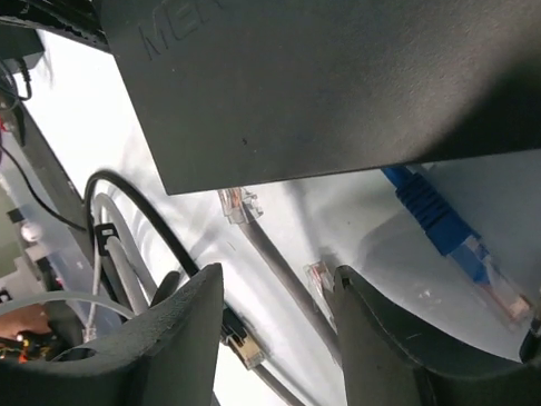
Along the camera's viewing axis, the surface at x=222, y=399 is 14.4 inches out.
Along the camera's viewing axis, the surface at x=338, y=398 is 8.0 inches out.
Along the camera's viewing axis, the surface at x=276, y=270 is 6.6 inches out.
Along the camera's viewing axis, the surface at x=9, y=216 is 35.8 inches out.
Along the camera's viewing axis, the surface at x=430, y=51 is 2.8 inches out.
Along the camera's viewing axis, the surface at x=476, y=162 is 4.0 inches out.
